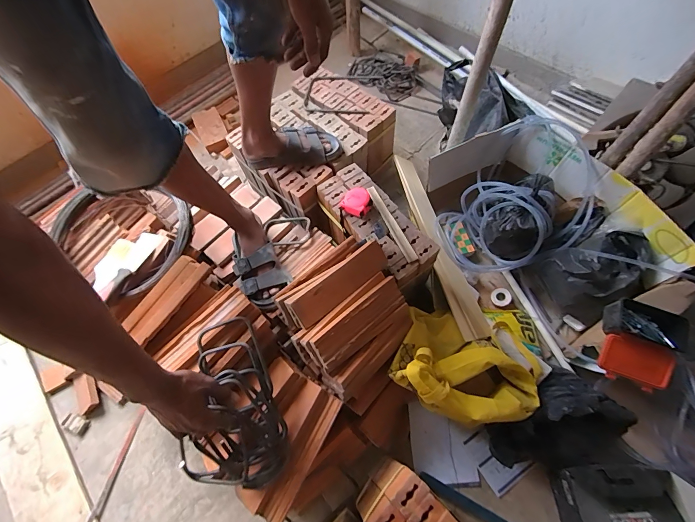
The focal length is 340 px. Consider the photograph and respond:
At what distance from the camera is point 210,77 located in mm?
1373

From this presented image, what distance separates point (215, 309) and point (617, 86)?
4.255ft

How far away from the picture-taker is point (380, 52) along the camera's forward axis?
4.722ft

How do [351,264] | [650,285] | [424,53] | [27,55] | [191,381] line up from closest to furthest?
1. [27,55]
2. [191,381]
3. [351,264]
4. [650,285]
5. [424,53]

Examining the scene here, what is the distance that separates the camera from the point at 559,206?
967 mm

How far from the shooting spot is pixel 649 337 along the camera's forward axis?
0.736m

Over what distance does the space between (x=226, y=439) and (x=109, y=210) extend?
57.8 centimetres

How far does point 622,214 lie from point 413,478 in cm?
79.5

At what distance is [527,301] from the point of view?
0.939 metres

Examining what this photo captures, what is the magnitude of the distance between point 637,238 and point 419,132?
0.762 m

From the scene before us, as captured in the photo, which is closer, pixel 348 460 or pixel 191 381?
pixel 191 381

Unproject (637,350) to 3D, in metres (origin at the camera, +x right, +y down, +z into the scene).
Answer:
(0.613, 0.189, 0.723)

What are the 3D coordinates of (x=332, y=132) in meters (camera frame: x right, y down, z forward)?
(-0.044, -0.371, 0.984)

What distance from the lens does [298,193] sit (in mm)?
900

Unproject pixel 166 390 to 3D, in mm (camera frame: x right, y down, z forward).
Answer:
(-235, 168, 432)

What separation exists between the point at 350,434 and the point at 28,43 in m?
0.786

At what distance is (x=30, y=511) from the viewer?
77.6cm

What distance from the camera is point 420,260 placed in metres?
0.788

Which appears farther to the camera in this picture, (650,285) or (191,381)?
(650,285)

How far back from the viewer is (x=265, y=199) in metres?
0.928

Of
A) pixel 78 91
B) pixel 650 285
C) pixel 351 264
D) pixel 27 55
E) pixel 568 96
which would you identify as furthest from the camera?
pixel 568 96

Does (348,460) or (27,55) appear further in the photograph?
(348,460)

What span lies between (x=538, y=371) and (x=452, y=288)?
0.278m
